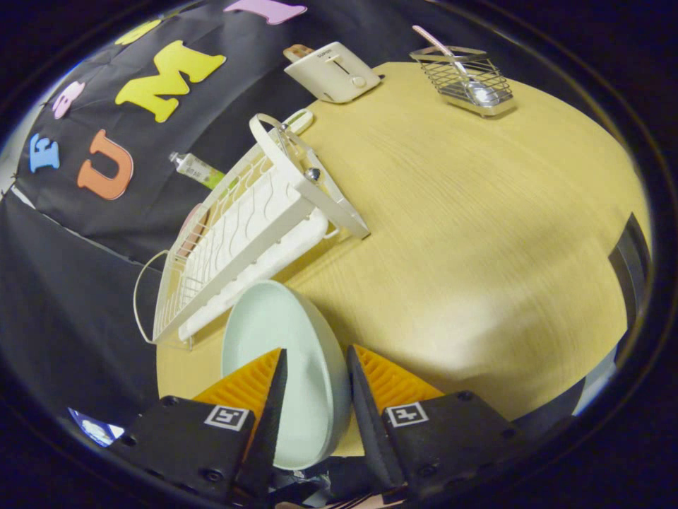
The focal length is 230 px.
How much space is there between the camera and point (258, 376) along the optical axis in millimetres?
98

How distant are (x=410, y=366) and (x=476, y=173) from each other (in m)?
0.190

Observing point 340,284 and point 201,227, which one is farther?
point 201,227

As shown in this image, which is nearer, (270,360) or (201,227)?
(270,360)

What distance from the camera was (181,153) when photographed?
1.927ft

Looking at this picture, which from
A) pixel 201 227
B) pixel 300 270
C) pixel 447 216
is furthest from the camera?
pixel 201 227

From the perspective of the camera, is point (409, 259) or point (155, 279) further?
point (155, 279)

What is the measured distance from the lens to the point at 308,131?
414 mm

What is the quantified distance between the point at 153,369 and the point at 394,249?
1076 mm

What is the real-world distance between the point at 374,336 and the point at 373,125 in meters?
0.325

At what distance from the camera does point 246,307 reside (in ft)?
0.727

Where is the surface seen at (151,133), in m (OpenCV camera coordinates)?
(-0.632, -0.497, 0.461)

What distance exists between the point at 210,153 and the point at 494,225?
847 millimetres

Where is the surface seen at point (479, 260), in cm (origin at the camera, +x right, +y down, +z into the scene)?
(10.1, 0.4, 14.0)

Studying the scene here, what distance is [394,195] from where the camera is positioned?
0.695 feet

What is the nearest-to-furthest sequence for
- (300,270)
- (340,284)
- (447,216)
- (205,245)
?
(447,216)
(340,284)
(300,270)
(205,245)

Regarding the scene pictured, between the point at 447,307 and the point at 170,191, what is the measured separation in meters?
0.976

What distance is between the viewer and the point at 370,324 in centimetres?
16.7

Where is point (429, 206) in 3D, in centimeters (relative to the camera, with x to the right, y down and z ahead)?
(8.0, -4.8, 18.3)

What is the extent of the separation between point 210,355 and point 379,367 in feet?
1.066

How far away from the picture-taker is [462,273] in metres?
0.144

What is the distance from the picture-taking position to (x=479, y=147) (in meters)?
0.173

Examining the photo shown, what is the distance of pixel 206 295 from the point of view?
0.702 ft
